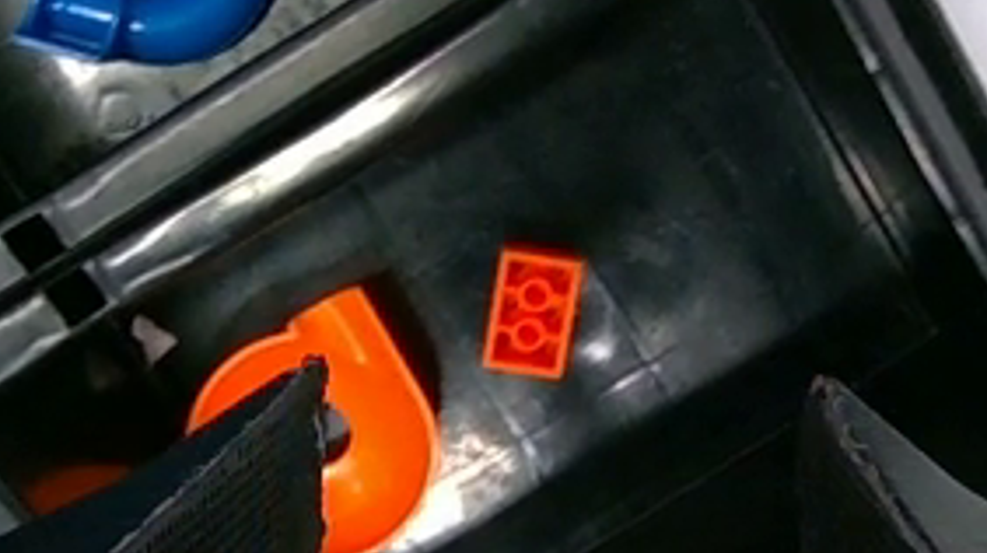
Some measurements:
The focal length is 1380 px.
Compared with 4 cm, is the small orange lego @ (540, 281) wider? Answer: No.
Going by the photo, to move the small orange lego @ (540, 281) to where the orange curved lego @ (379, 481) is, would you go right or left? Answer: Left.
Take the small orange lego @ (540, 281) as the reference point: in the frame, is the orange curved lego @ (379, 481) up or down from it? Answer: Down.
